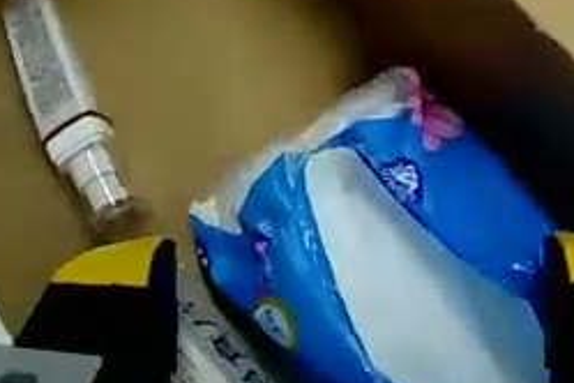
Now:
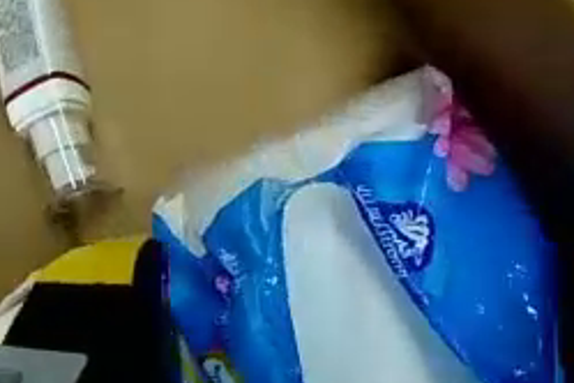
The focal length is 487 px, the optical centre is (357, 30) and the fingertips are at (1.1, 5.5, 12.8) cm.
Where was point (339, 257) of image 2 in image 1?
[351, 203]
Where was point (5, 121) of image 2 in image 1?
[46, 158]
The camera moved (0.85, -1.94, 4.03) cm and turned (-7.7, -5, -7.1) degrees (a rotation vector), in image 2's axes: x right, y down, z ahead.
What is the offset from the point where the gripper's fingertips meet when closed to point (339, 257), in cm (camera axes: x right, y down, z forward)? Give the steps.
Match in image 1: (351, 203)
Lens distortion: too large to triangulate
Depth by eye: about 9.2 cm
Right of the camera: about -0.4 cm
Down from the camera: about 4.7 cm
Offset = (right, down, depth) - fingertips = (-0.4, 4.7, 9.2) - (1.1, 5.5, 12.8) = (-1.5, -0.8, -3.6) cm
Between the fingers? maybe
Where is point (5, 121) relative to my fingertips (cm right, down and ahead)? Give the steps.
Match in image 1: (46, 158)
Lens distortion: too large to triangulate
Depth by eye: about 14.6 cm
Right of the camera: about -13.2 cm
Down from the camera: about 3.4 cm
Offset = (right, down, depth) - fingertips = (-13.2, 3.4, 14.6) - (1.1, 5.5, 12.8) = (-14.3, -2.1, 1.8) cm
Between the fingers? no
